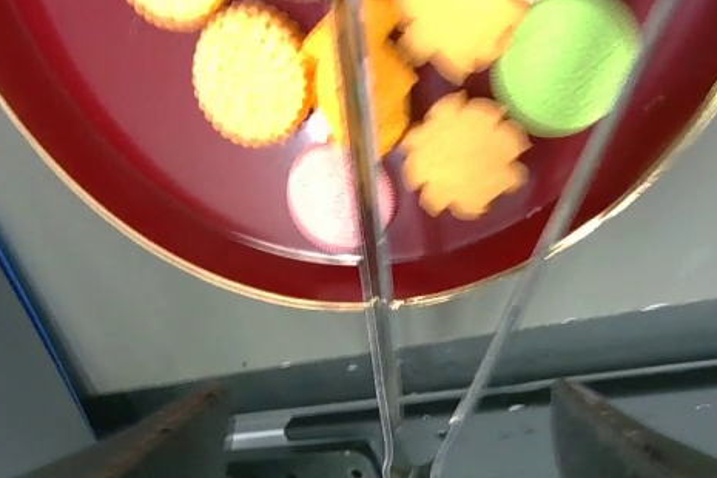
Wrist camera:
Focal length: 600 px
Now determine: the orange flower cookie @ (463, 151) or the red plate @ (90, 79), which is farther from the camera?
the red plate
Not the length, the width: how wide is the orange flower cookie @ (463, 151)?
about 43 millimeters
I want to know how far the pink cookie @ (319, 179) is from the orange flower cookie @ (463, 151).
about 61 millimeters
